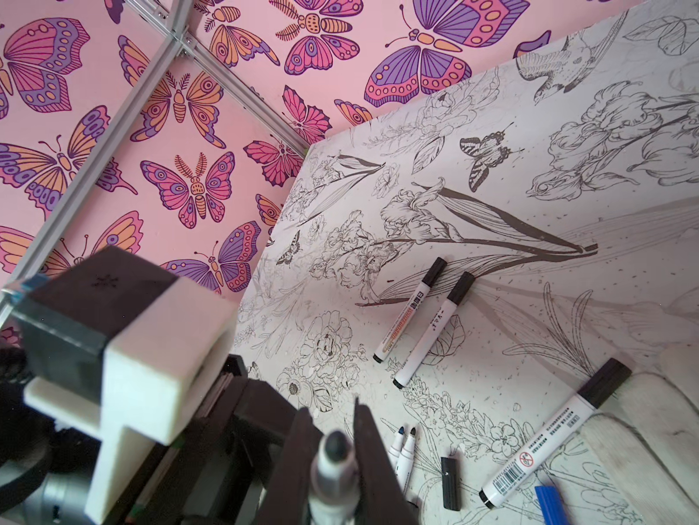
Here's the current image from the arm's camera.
Taking depth into account, the point at 303,89 and the point at 650,86 are 22.9 inches apart.
Taking depth into account, the point at 628,183 and the point at 236,156 are 29.5 inches apart.
Taking depth into account, the point at 94,503 and the point at 216,323 are 3.1 inches apart.
The photo places the point at 216,323 at a depth of 3.2 inches.
Along the camera's viewing axis, the point at 650,86 is 11.3 inches out.
Looking through the camera, the point at 628,183 is about 10.6 inches away.
Looking at the point at 197,32 and the point at 94,503, the camera sits closer to the point at 94,503.
From the viewpoint of this photo, the point at 303,89 is 26.2 inches away.
